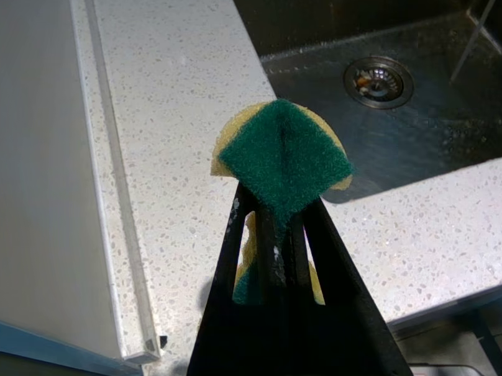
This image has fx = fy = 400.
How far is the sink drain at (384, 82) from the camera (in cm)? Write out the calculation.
Actual span ≈ 11.8 cm
Opposite edges: (344, 82), (412, 82)
Span in the image = 412 - 344 = 68 px
Depth = focal length * actual span / span in the image = 400 * 11.8 / 68 = 69.4 cm
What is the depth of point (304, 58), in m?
0.717
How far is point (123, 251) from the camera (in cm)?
28.1
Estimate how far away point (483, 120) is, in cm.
65.1
